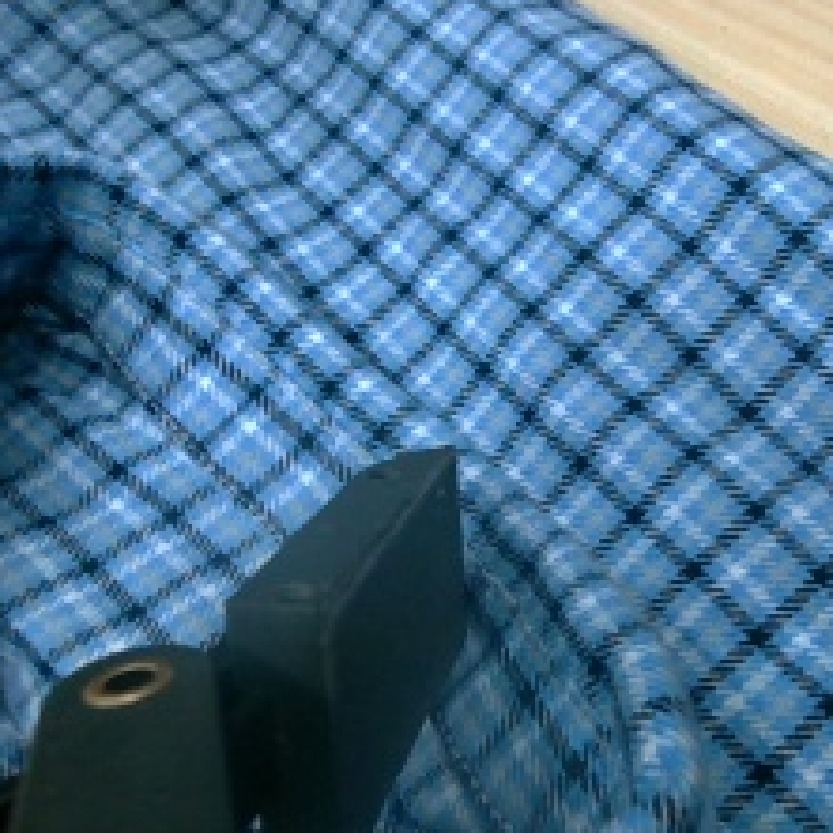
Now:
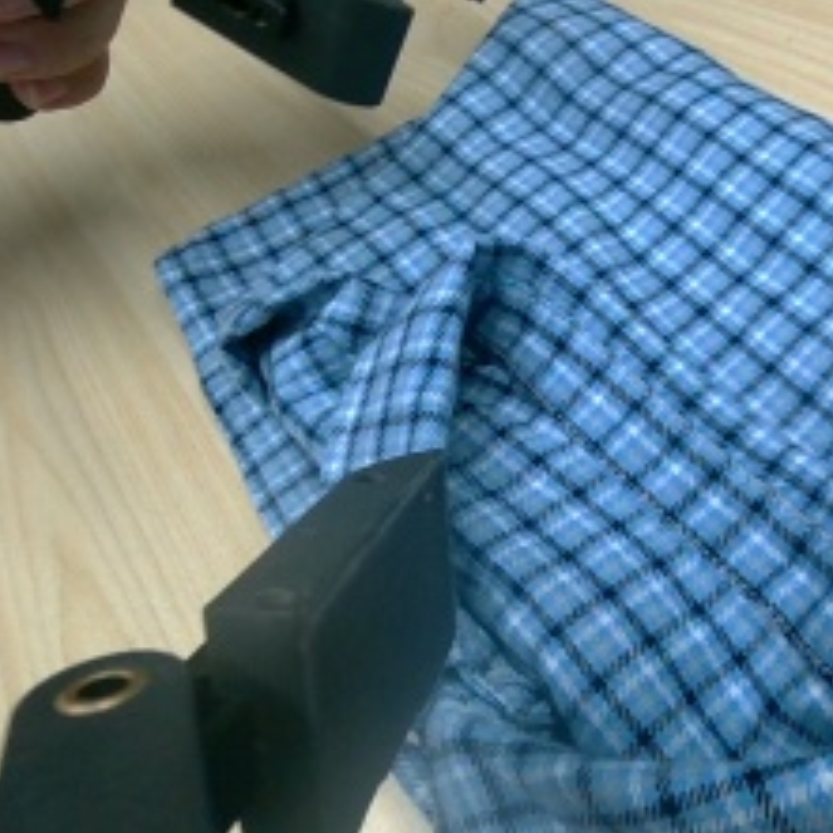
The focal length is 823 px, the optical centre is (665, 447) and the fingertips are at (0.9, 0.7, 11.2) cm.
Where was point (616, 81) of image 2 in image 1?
out of view
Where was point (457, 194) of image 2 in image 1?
[55, 90]
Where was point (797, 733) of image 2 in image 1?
out of view
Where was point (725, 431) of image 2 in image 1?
[375, 427]
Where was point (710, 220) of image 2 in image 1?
[379, 122]
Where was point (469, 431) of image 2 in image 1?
[25, 431]
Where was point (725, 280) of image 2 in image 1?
[397, 205]
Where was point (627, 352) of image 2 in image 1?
[246, 317]
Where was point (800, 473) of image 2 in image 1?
[472, 492]
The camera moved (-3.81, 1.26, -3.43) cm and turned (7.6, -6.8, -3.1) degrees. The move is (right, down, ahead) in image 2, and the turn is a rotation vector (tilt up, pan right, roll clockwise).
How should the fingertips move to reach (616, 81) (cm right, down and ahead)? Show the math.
In image 1: out of view, so can't triangulate
Estimated depth ≈ 20.6 cm
Right of the camera = (x − centre x) × depth / focal length = (616 − 665) × 20.6 / 823 = -1.2 cm
Down from the camera = (y − centre y) × depth / focal length = (81 − 447) × 20.6 / 823 = -9.2 cm
From the fingertips = (right, down, depth) − fingertips = (-1.2, -9.2, 20.6) − (0.9, 0.7, 11.2) = (-2.1, -9.9, 9.4) cm
Between the fingers? no
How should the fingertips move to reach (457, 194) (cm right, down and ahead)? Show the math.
In image 1: (55, 90)
Lens distortion: small
Corrected for the turn = (55, 90) rotated by (-7.6, 6.8, 3.1) degrees = (233, 208)
Shift in x = 233 − 457 = -224 px
Pixels from centre = 233 − 665 = -432 px
Depth = (focal length × move right − pixels from centre × move ahead) / shift = (823 × (-3.81) − (-432) × (-3.43)) / (-224) = (-3135.63 − 1481.76) / (-224) = -4617.39 / (-224) = 20.6 cm
Right of the camera = (x − centre x) × depth / focal length = (457 − 665) × 20.6 / 823 = -5.2 cm
Down from the camera = (y − centre y) × depth / focal length = (194 − 447) × 20.6 / 823 = -6.3 cm
From the fingertips = (right, down, depth) − fingertips = (-5.2, -6.3, 20.6) − (0.9, 0.7, 11.2) = (-6.1, -7.0, 9.4) cm
Between the fingers? no
